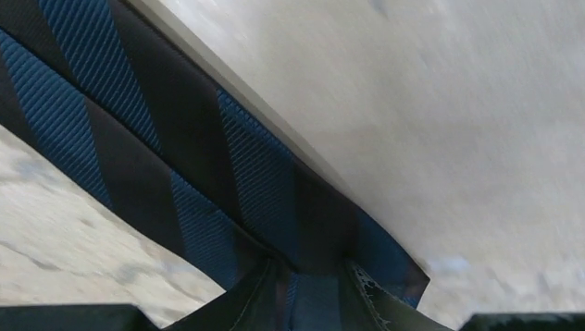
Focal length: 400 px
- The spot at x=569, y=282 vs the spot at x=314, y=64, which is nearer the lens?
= spot at x=314, y=64
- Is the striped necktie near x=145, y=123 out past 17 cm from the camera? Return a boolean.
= False
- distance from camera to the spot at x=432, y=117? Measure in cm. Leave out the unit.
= 11.2
